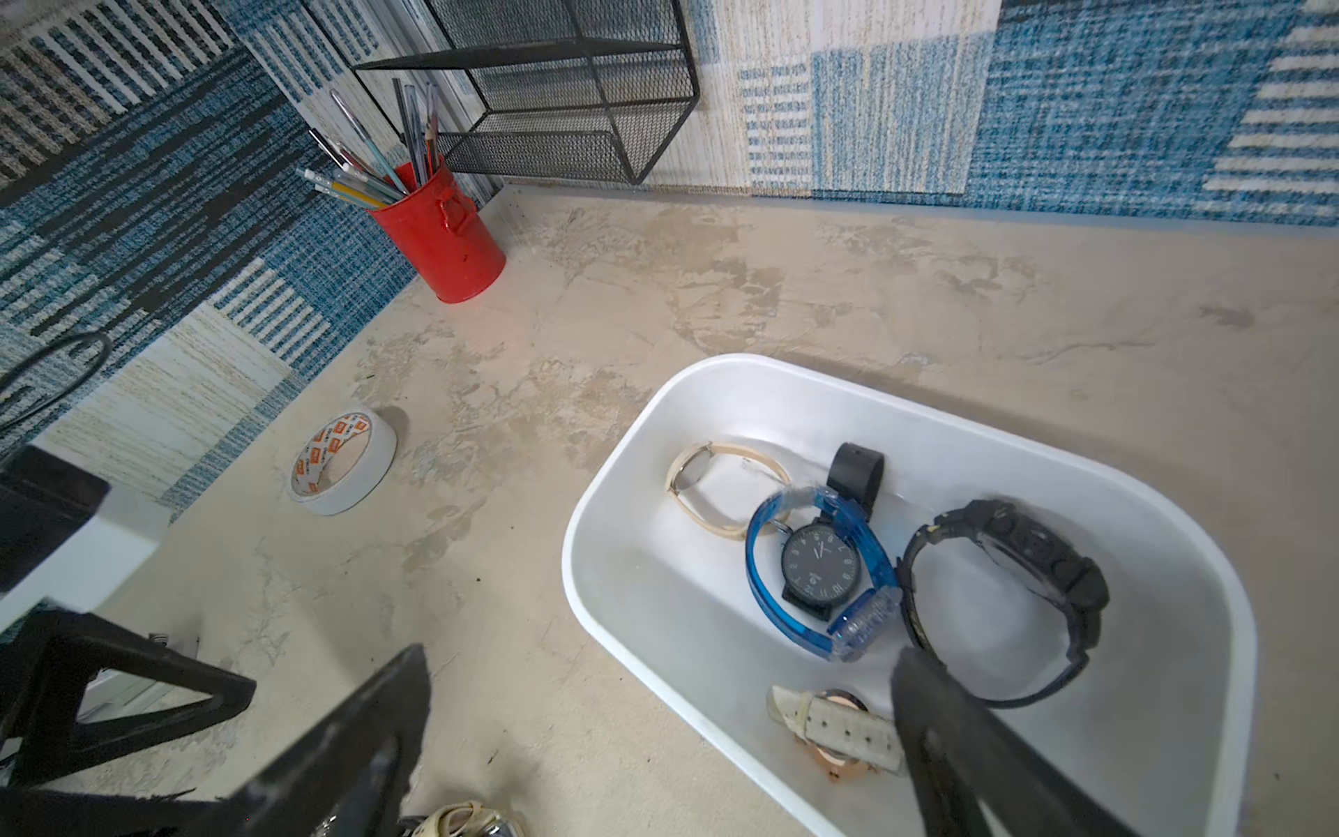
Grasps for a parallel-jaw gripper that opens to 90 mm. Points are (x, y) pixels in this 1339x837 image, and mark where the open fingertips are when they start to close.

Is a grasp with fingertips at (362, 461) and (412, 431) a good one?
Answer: Yes

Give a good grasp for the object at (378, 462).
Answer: [[359, 448], [388, 405]]

